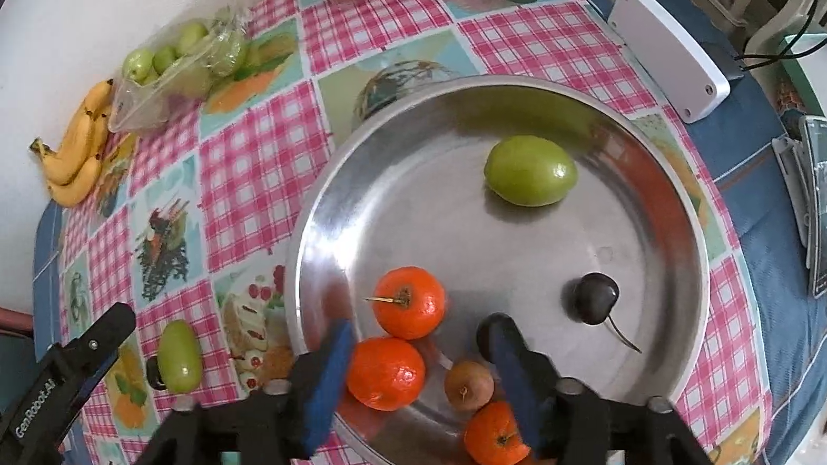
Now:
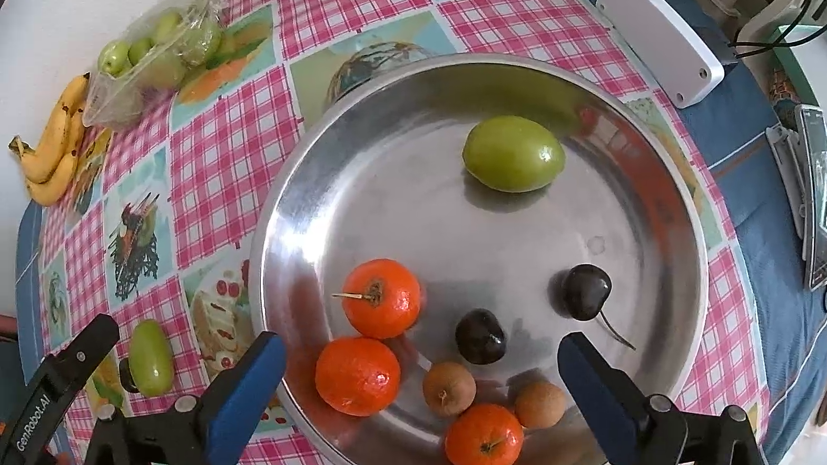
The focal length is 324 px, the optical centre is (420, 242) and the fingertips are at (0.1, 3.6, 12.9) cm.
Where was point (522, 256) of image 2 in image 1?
[537, 265]
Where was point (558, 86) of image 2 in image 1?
[571, 105]
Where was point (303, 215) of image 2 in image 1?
[335, 224]
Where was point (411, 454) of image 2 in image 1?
[433, 446]
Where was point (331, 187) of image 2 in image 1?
[361, 199]
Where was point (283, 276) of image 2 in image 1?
[317, 280]
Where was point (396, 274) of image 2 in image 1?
[422, 280]
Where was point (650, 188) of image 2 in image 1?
[656, 201]
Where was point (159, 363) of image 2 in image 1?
[188, 361]
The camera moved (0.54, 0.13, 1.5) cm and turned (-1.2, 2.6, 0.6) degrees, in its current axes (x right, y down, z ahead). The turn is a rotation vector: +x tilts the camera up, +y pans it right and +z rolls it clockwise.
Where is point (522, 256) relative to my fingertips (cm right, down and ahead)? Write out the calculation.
Same point in image 1: (537, 265)
Lens distortion: small
Corrected for the turn = (537, 265) rotated by (1.2, -2.6, -0.6) degrees = (521, 257)
Disparity in x = 521 − 522 = -1 px, too small to triangulate
Depth by eye ≈ 16.6 cm
Right of the camera ≈ 5.4 cm
Down from the camera ≈ 0.7 cm
From the fingertips = (right, down, depth) − fingertips = (5.4, 0.7, 16.6) − (0.1, 3.6, 12.9) = (5.3, -2.9, 3.7) cm
Between the fingers? no
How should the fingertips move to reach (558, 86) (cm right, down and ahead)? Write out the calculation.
Same point in image 1: (571, 105)
Lens distortion: too large to triangulate
Depth by eye ≈ 15.2 cm
Right of the camera ≈ 7.6 cm
Down from the camera ≈ -8.7 cm
From the fingertips = (right, down, depth) − fingertips = (7.6, -8.7, 15.2) − (0.1, 3.6, 12.9) = (7.5, -12.3, 2.3) cm
Between the fingers? no
